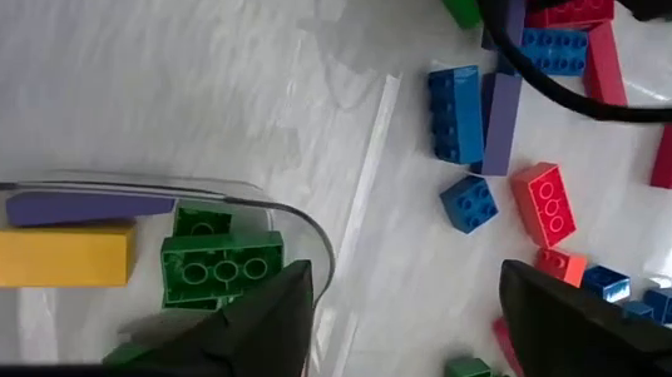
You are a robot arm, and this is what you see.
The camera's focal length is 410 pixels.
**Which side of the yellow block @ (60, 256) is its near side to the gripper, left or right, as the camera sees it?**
right

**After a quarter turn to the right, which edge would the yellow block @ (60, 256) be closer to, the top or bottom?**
top

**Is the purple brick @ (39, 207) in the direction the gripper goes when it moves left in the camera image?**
yes

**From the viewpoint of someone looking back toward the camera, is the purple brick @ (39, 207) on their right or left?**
right

